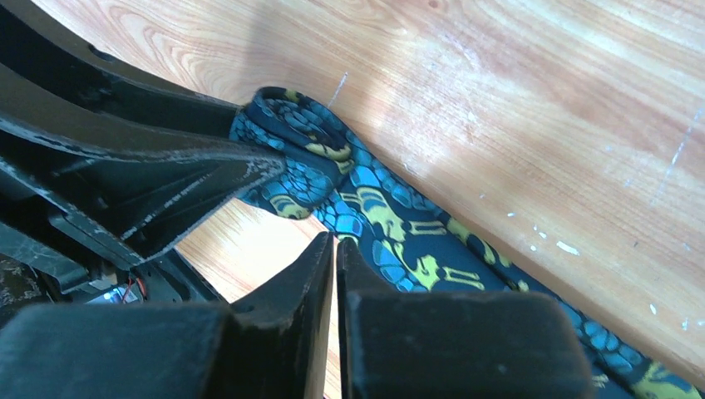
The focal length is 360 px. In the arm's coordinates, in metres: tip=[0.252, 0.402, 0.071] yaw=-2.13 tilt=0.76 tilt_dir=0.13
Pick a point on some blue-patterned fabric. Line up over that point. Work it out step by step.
Blue-patterned fabric: at (419, 248)
Where the gripper would land: (379, 210)
Gap right in the picture ≈ 0.023 m
Gap up in the picture ≈ -0.016 m
Picture right, in the arm's axes = (cos(yaw), sin(yaw)) = (cos(-2.13), sin(-2.13)) = (-0.531, -0.848)
Picture up, in the arm's axes = (-sin(yaw), cos(yaw)) = (0.848, -0.531)
Move = gap right × picture right + gap up × picture up = 0.023 × (-0.531, -0.848) + (-0.016) × (0.848, -0.531) = (-0.026, -0.011) m
Goal = tip + move = (0.252, 0.402) + (-0.026, -0.011) = (0.226, 0.391) m
Distance to move = √((-0.026)² + (-0.011)²) = 0.028 m
Lined up already (within 0.02 m)? 0.028 ≥ 0.02, so no
